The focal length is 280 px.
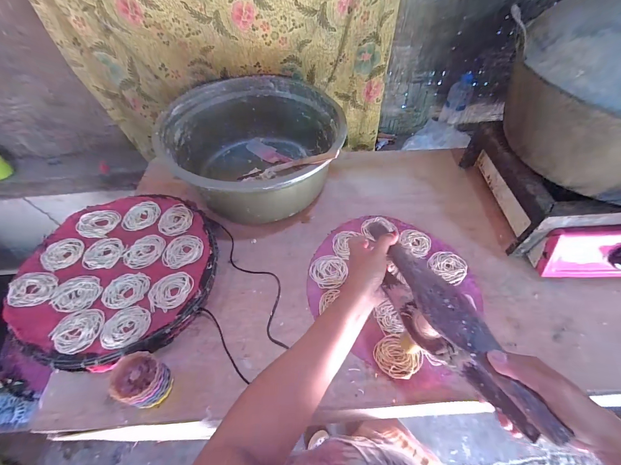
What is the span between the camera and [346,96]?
794 mm

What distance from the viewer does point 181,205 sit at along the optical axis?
63.0cm

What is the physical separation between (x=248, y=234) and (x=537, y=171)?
2.043 ft

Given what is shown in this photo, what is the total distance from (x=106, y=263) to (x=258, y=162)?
0.449 m

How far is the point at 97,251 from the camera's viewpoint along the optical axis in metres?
0.566

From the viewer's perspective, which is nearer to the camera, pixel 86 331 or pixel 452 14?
pixel 86 331

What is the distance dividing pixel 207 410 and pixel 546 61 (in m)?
0.781

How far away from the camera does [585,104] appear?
401mm

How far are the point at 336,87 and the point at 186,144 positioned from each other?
1.429 feet

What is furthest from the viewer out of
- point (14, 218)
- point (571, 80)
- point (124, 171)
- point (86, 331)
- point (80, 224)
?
point (14, 218)

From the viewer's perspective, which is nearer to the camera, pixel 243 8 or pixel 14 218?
pixel 243 8

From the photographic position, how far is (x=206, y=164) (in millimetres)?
785

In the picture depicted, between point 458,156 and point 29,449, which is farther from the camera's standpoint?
point 29,449

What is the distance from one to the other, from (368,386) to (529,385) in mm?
243

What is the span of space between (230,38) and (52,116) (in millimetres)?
683

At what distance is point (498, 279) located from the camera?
0.584 meters

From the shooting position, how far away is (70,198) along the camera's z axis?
1.028 meters

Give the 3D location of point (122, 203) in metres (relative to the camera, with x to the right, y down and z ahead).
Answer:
(-0.441, -0.068, 0.649)

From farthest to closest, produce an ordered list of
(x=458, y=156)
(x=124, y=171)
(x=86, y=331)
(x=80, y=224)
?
(x=124, y=171)
(x=458, y=156)
(x=80, y=224)
(x=86, y=331)

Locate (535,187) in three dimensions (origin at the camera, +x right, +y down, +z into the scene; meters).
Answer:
(0.436, -0.088, 0.536)

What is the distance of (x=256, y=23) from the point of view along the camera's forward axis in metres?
0.634

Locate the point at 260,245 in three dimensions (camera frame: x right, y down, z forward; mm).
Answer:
(-113, 29, 629)

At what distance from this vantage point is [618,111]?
0.378 meters
